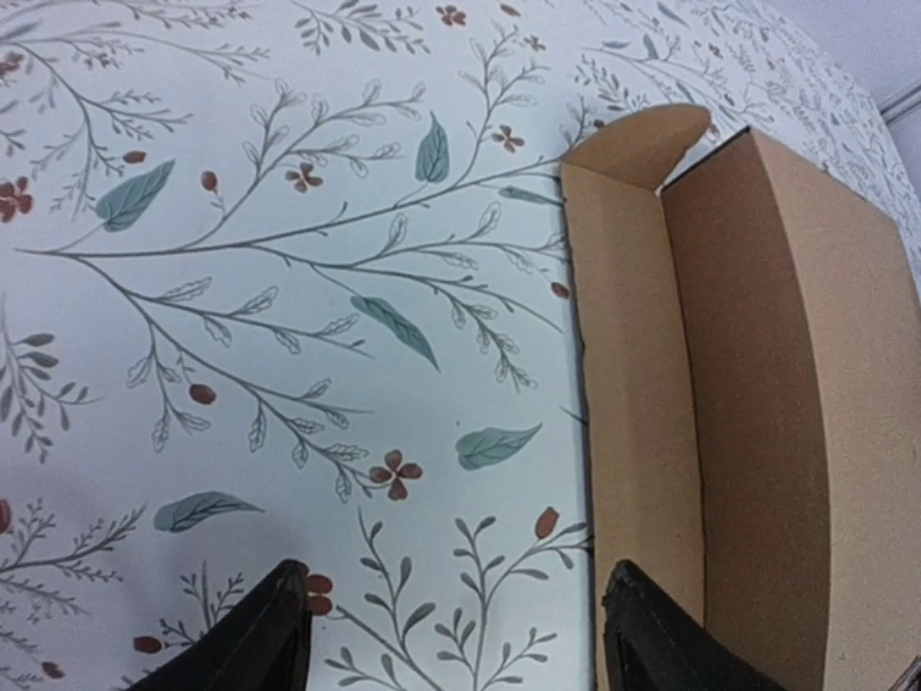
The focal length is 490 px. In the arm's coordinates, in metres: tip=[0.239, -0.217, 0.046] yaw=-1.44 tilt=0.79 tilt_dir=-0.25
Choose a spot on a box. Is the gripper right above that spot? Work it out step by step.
Box: at (750, 315)
Going straight down, the gripper lands at: (400, 557)
Gap right in the picture ≈ 0.121 m
Gap up in the picture ≈ 0.078 m
Picture right, in the arm's axes = (cos(yaw), sin(yaw)) = (cos(-1.44), sin(-1.44)) = (0.130, -0.991)
Picture up, in the arm's axes = (-sin(yaw), cos(yaw)) = (0.991, 0.130)
Move = gap right * picture right + gap up * picture up = 0.121 * (0.130, -0.991) + 0.078 * (0.991, 0.130) = (0.093, -0.110) m
Target = tip + move = (0.239, -0.217) + (0.093, -0.110) = (0.332, -0.327) m
Distance to move = sqrt(0.093^2 + (-0.110)^2) = 0.144 m
Lined up (within 0.02 m)? 0.144 >= 0.02, so no
